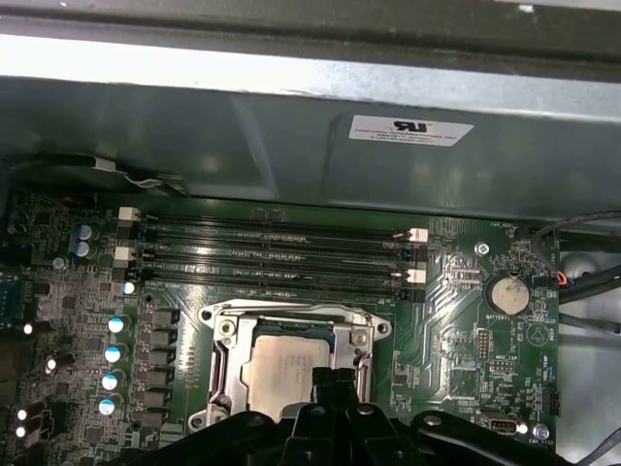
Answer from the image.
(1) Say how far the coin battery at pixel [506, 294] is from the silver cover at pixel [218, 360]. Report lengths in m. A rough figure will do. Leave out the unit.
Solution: 0.15
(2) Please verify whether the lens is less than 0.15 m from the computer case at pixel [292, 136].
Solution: Yes
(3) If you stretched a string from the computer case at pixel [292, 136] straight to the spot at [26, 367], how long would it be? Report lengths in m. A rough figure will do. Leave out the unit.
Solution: 0.19
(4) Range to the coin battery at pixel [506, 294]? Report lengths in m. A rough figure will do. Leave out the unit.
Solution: 0.20
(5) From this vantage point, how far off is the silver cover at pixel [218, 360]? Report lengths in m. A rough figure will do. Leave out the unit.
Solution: 0.20
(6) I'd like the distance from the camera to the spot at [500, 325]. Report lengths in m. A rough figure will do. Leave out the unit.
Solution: 0.21
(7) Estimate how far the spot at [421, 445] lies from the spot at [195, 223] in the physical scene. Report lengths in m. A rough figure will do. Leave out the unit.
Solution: 0.15
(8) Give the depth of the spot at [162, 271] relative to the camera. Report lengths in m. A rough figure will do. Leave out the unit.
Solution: 0.20
